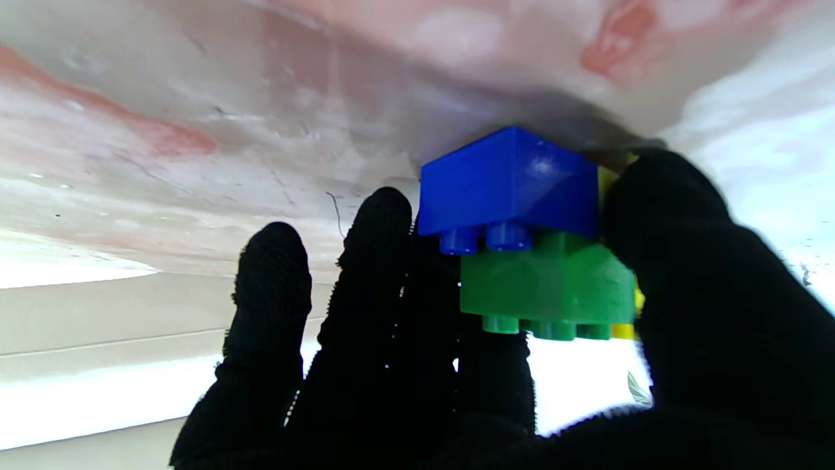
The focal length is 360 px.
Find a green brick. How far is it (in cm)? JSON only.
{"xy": [558, 286], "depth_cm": 7.4}
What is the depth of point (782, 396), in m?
0.05
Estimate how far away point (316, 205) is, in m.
0.14
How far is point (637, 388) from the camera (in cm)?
70.0
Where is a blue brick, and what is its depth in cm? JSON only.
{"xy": [509, 188], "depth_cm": 6.9}
